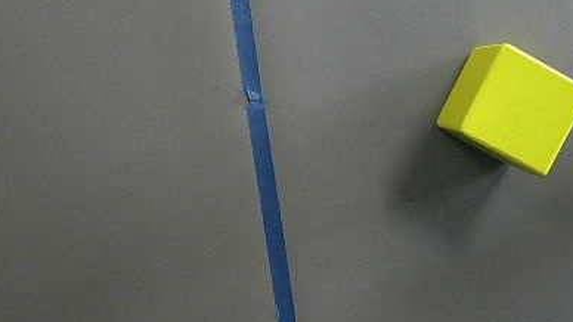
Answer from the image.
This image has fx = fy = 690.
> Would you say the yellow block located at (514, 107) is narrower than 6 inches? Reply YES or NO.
YES.
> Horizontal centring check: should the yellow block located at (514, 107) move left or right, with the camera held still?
Left.
